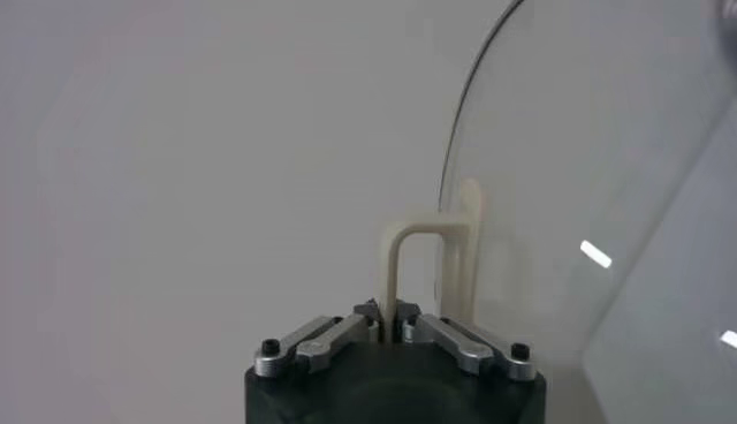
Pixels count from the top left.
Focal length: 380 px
From where the picture was taken, the spot at pixel (168, 266) is about 639 mm away.
From the lens, the spot at pixel (285, 126) is about 545 mm away.
From where the picture was taken, the spot at pixel (311, 126) is about 540 mm away.
Looking through the camera, the spot at pixel (296, 182) is about 576 mm away.
Straight-line distance, the spot at pixel (285, 126) to the spot at pixel (168, 266): 322 mm.
The estimated depth of the spot at pixel (370, 44) from the camera is 503 mm.
